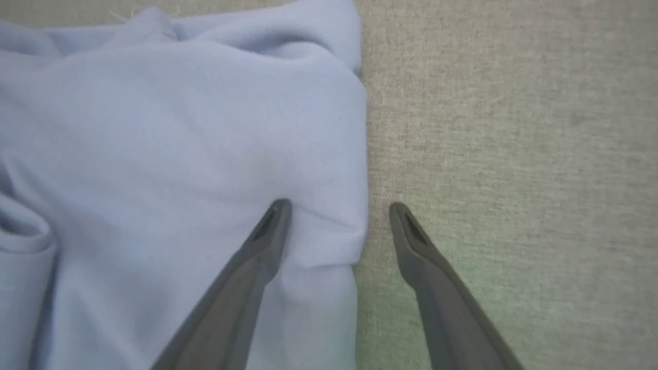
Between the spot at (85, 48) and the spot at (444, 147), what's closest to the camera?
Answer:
spot at (444, 147)
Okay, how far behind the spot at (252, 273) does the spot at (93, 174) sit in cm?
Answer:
4.9
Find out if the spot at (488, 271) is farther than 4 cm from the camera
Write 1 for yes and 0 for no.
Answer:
1
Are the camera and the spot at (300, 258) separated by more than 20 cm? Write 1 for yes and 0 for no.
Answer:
0
